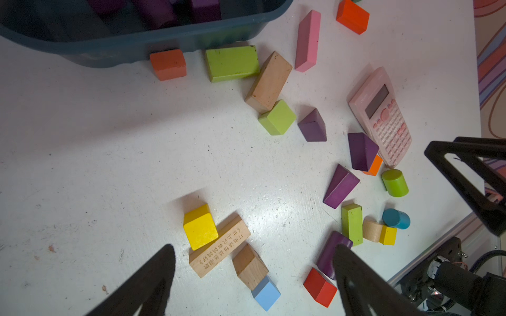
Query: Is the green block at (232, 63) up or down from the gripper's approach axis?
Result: up
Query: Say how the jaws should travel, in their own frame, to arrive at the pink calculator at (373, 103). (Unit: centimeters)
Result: right by 19cm; up by 3cm; forward by 22cm
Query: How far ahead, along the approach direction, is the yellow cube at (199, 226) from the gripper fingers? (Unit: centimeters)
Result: around 7cm
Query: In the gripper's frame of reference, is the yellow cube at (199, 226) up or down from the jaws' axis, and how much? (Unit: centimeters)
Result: down by 6cm
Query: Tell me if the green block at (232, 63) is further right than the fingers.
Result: no
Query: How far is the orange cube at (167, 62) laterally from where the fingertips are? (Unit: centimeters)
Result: left by 8cm
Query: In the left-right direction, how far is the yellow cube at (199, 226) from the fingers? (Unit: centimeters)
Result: left by 6cm
